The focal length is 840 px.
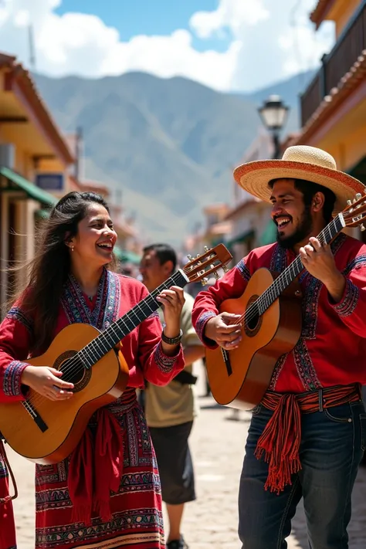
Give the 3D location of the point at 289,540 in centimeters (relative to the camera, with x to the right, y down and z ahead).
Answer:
(73, 181, 572)

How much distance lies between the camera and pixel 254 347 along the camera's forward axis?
139 inches

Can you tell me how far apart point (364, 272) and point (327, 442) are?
0.70 m

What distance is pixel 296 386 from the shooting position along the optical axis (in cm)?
345

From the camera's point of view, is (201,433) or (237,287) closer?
(237,287)

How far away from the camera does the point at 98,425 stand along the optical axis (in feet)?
11.7

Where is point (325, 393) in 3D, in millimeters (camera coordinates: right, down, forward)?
(575, 480, 3391)

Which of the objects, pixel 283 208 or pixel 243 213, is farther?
pixel 243 213

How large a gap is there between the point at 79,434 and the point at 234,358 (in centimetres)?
75

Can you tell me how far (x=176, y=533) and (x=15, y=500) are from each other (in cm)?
216

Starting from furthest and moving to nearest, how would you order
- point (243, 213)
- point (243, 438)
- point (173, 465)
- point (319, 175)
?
1. point (243, 213)
2. point (243, 438)
3. point (173, 465)
4. point (319, 175)

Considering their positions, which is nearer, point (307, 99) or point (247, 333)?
point (247, 333)

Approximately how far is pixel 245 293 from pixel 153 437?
1967mm

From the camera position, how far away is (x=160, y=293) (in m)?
3.56

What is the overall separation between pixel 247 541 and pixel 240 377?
672mm

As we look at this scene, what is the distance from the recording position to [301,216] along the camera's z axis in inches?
140

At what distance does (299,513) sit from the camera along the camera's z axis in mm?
6461

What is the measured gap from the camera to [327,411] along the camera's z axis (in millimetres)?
3381

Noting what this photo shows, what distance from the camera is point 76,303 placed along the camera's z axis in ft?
12.5

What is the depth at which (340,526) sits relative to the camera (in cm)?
335

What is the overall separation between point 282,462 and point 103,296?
109 centimetres

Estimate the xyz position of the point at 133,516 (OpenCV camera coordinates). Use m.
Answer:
(-0.21, 1.02, 3.55)

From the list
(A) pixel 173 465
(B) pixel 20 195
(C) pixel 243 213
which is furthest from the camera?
(C) pixel 243 213
